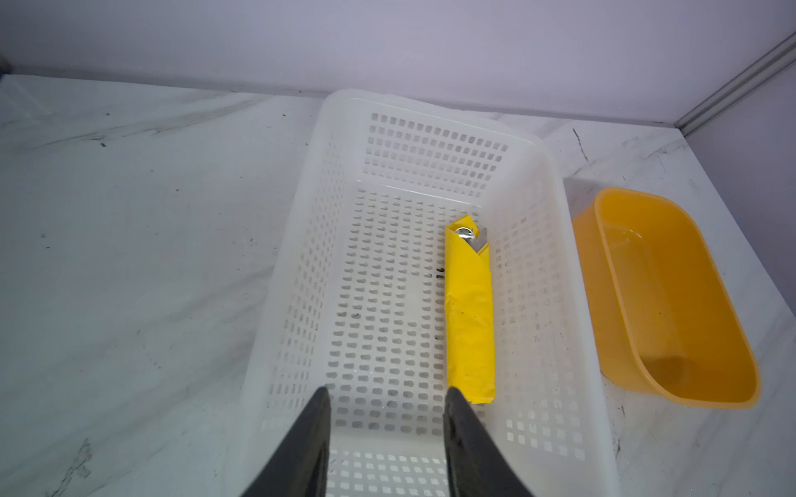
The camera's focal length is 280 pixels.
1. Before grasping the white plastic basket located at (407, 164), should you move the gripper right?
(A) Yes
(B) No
A
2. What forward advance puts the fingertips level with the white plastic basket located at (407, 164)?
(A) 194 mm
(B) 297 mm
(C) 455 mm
B
